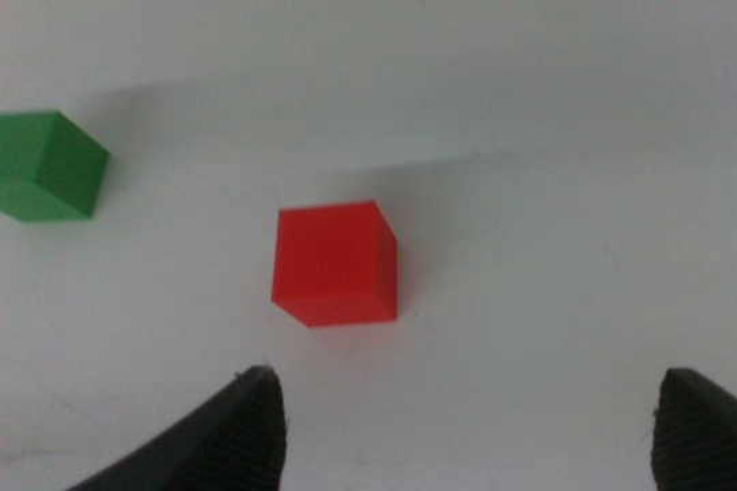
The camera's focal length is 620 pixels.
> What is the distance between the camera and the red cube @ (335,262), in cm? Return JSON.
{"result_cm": 29.5}
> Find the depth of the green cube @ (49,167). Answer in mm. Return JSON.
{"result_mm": 363}
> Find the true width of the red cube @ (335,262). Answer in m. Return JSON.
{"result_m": 0.066}
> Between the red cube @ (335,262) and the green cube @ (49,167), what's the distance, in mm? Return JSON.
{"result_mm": 197}
